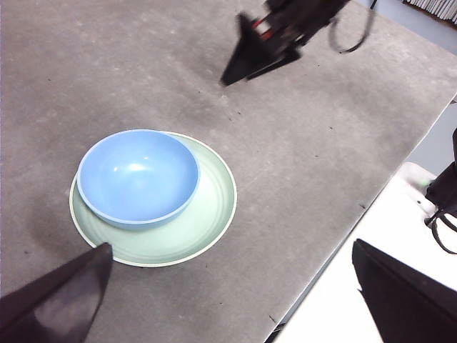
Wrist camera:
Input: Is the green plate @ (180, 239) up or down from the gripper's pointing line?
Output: The gripper should go down.
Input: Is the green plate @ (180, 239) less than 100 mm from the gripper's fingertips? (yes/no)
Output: No
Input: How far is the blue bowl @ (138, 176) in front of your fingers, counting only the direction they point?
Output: 300 mm or so.
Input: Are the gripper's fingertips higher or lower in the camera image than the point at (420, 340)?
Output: In the camera image, the gripper's fingertips appear higher than the point at (420, 340).
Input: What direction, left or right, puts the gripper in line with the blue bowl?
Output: Pretty sure it's left.
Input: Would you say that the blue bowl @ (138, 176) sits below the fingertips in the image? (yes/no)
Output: No.
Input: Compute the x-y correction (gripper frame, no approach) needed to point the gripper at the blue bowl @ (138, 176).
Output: It's 128 mm left and 87 mm down in the gripper's frame.
